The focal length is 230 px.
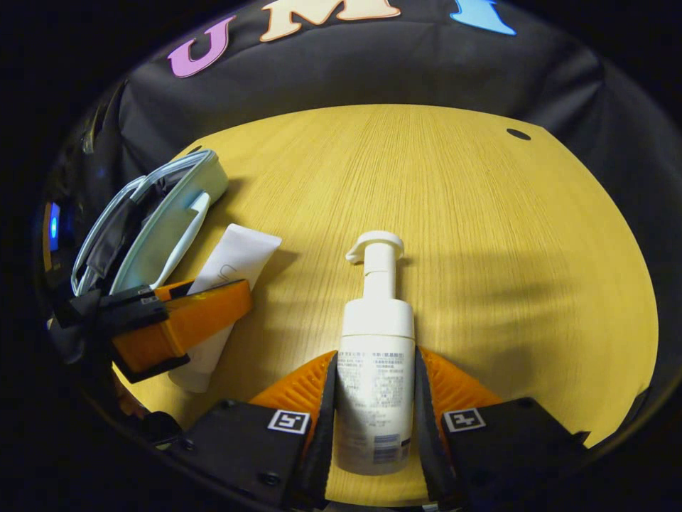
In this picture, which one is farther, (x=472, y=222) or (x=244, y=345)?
(x=472, y=222)

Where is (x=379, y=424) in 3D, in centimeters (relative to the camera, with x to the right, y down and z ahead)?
(1.6, 10.1, 8.8)

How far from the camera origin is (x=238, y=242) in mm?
164

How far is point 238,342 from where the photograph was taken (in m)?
0.17

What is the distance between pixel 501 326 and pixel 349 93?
625 millimetres

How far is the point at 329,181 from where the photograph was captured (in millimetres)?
272

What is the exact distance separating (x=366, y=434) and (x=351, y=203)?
0.759ft

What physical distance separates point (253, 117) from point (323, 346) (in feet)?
2.39

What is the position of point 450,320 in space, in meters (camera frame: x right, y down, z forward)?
(0.079, 0.054, 0.149)

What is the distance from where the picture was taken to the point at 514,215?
0.19m

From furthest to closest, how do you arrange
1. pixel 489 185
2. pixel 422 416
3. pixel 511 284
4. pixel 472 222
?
1. pixel 489 185
2. pixel 472 222
3. pixel 511 284
4. pixel 422 416

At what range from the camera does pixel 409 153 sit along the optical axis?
0.28 m

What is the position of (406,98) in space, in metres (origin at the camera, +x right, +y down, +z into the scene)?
(0.138, -0.444, 0.419)

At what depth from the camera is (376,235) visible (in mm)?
157

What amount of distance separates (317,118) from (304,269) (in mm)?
451

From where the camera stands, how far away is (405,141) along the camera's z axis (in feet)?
1.00

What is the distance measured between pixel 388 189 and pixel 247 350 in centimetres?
23.1

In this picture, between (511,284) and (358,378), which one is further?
(511,284)

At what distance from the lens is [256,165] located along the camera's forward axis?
1.152 feet

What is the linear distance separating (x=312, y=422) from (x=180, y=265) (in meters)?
0.27

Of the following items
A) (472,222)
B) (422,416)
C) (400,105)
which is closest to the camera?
(422,416)

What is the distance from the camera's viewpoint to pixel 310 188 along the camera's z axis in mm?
271
